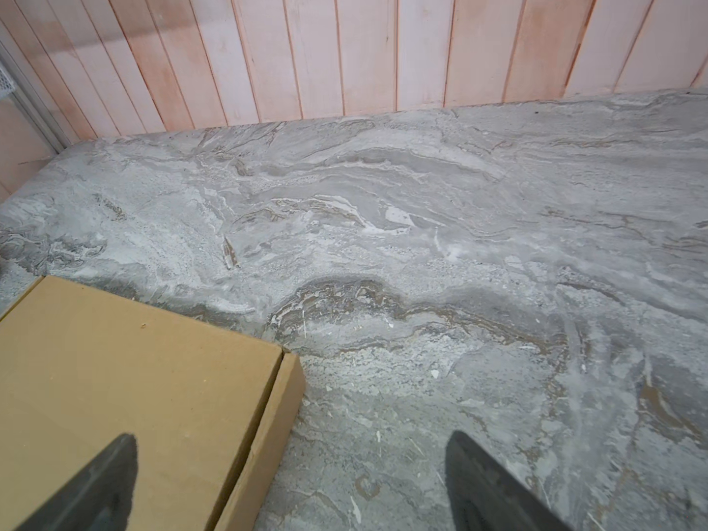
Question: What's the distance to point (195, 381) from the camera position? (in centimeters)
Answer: approximately 20.1 cm

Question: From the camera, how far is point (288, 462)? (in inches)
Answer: approximately 8.6 in

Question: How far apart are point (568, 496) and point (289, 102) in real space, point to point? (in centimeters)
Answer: approximately 52.6 cm

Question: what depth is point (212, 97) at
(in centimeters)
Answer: approximately 52.5 cm

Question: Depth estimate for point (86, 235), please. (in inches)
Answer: approximately 15.6 in

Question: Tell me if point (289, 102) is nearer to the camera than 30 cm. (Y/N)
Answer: N

